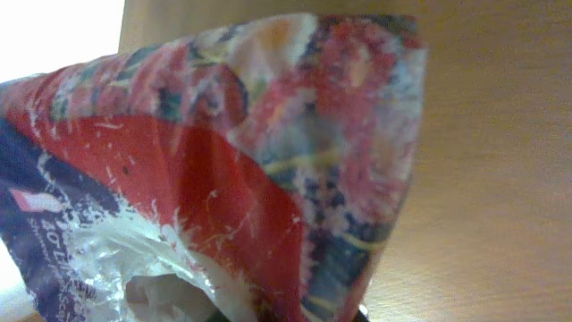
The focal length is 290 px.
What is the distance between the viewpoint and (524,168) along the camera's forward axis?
0.405 feet

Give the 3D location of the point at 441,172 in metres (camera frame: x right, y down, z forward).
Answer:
(0.080, 0.006, 0.145)

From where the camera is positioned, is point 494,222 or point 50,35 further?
point 50,35

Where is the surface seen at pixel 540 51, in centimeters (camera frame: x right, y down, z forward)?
(9.8, -4.1, 11.0)

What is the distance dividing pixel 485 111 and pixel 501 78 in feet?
0.048

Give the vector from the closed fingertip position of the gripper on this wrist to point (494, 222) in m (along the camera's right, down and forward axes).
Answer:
(0.101, -0.005, 0.042)

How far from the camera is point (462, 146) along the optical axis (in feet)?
0.447

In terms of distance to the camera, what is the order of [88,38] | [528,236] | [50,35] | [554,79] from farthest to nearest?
1. [88,38]
2. [50,35]
3. [528,236]
4. [554,79]

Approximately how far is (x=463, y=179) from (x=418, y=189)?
0.073 feet

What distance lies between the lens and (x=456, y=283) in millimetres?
157

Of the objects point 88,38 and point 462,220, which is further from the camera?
point 88,38

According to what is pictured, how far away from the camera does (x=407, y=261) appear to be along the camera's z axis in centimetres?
17.3

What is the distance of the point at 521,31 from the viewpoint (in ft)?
0.366

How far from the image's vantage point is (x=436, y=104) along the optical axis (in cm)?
13.8

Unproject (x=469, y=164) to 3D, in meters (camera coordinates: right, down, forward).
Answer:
(0.088, 0.002, 0.136)

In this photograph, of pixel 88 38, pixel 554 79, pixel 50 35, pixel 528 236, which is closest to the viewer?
pixel 554 79

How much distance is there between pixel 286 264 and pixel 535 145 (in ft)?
0.382

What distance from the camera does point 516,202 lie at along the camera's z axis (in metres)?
0.129

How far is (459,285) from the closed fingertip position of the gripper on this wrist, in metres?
0.119

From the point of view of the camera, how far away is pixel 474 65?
0.407 ft

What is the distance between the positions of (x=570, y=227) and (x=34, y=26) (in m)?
0.441

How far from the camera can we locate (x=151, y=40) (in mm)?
287

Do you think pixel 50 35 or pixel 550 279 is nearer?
pixel 550 279

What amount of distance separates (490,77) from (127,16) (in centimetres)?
33.3

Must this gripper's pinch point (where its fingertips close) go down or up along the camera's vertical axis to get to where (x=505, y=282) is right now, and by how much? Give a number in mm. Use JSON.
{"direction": "down", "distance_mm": 25}

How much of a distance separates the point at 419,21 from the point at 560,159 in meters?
0.082

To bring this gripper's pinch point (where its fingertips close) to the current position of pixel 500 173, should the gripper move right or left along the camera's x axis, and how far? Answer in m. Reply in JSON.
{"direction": "right", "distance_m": 0.098}
